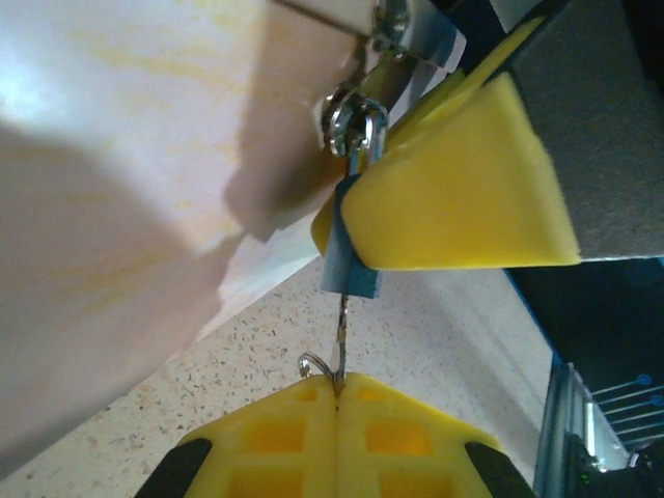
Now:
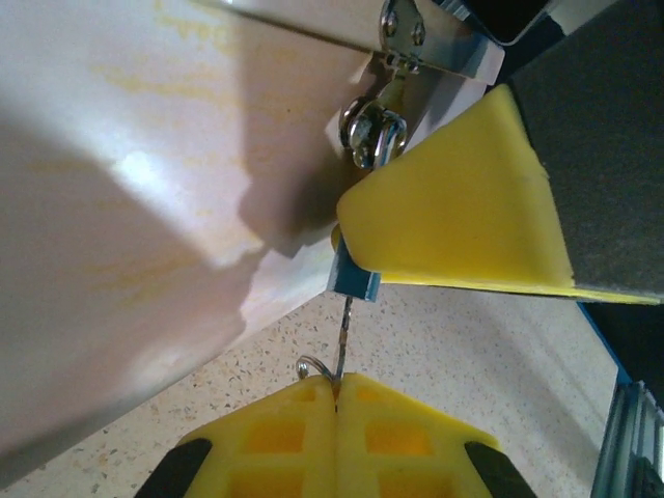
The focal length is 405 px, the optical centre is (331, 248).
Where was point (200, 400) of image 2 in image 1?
[146, 428]
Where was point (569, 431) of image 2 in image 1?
[514, 417]
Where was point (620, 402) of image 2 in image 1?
[554, 383]
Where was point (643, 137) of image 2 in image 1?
moved
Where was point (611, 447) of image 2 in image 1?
[548, 428]
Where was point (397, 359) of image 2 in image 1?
[357, 360]
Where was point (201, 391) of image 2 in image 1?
[147, 417]
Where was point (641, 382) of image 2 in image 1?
[570, 363]
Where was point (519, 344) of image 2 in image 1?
[469, 336]
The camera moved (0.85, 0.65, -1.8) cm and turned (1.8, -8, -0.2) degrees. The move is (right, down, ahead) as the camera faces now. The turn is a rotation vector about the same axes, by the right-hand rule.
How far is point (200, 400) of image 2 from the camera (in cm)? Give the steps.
Same point in image 1: (146, 428)
Lens distortion: small
Without the rotation = (146, 428) rotated by (-1.8, 8, 0.2) degrees = (208, 433)
Parallax in y = 433 − 400 = 33 px
Pixels from centre = 433 − 248 = 185 px
Depth = (focal length × move down − pixels from centre × move ahead) / parallax = (405 × 0.65 − 185 × (-1.8)) / 33 = (263.25 − (-333)) / 33 = 596.25 / 33 = 18.1 cm
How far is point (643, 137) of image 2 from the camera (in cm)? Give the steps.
Same point in image 1: it moved, so can't triangulate
Depth ≈ 6.3 cm
